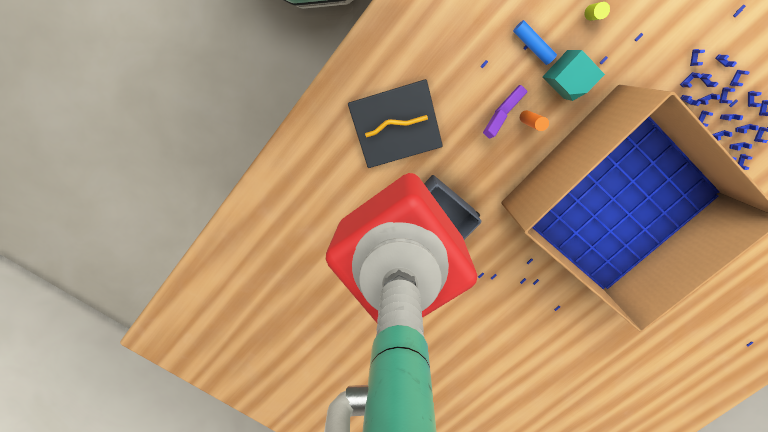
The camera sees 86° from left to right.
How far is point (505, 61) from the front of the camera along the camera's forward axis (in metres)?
0.686

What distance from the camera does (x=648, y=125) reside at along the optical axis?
0.717m

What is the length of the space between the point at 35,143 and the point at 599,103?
1783 mm

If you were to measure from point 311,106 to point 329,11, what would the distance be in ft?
2.525

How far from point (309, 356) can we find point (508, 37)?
0.741 m

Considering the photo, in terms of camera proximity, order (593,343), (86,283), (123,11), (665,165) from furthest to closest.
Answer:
(86,283), (123,11), (593,343), (665,165)

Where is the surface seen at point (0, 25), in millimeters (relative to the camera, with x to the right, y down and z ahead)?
(-1234, -613, 1329)

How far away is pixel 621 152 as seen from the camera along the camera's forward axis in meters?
0.734

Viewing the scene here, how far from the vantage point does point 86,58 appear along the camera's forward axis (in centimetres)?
136.8

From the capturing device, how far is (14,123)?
1.444 metres

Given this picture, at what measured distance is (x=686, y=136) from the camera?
0.660 m

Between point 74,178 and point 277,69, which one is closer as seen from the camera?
point 277,69

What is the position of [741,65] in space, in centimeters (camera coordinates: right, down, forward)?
(59.8, -25.2, 69.1)

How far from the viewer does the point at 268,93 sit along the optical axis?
1.413m

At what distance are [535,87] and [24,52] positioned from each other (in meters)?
1.615

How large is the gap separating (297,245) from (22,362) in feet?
4.247

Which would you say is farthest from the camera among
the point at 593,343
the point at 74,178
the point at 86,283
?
the point at 86,283

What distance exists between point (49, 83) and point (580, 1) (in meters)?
1.625

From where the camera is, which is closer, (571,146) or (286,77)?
(571,146)

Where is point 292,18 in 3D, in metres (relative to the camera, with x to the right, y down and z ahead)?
(-0.294, -0.635, 1.328)

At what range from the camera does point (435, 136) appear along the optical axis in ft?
2.373

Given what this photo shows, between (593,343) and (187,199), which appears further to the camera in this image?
(187,199)

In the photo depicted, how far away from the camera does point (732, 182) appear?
0.677 metres
